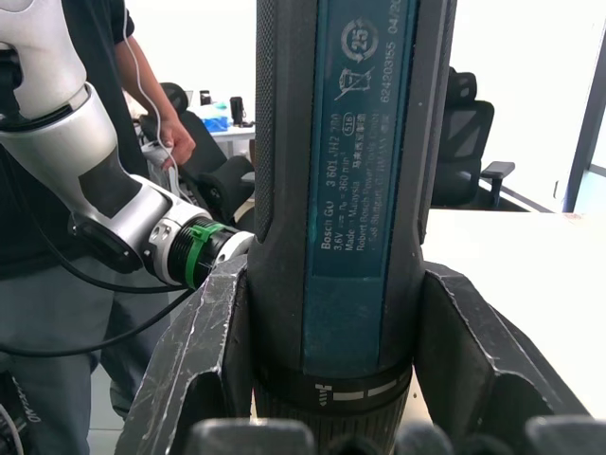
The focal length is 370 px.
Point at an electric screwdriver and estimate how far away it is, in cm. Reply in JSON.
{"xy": [352, 71], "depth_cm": 5.9}
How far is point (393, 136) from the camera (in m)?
0.062
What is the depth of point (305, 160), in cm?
6.3
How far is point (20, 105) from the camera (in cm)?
20.3
